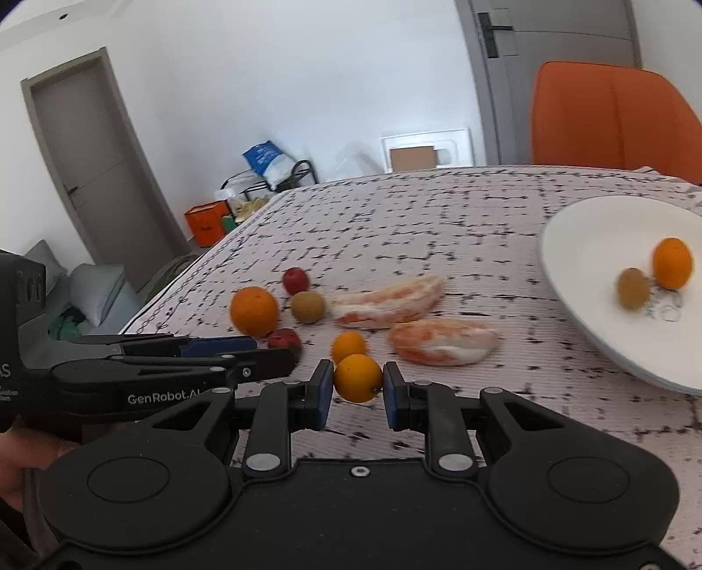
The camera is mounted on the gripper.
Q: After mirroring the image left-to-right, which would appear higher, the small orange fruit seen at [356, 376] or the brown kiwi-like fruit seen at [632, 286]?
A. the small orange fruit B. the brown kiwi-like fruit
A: B
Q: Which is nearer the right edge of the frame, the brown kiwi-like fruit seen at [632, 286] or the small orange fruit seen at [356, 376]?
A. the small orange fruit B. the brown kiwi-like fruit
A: B
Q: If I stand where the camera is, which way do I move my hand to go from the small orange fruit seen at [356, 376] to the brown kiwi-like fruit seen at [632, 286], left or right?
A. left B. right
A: B
